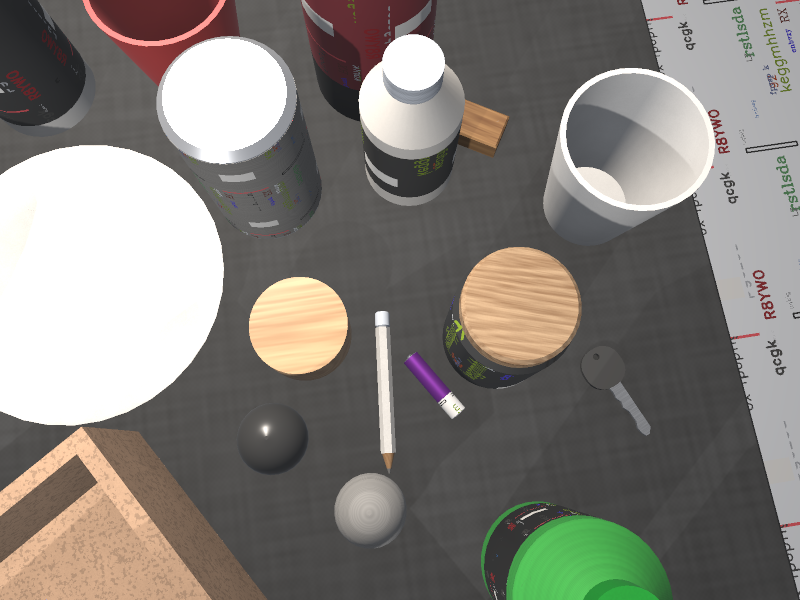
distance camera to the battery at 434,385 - 0.401 m
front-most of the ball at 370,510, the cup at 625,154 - The ball
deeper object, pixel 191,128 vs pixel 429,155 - Pixel 429,155
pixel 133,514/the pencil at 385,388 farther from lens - The pencil at 385,388
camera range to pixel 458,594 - 0.386 m
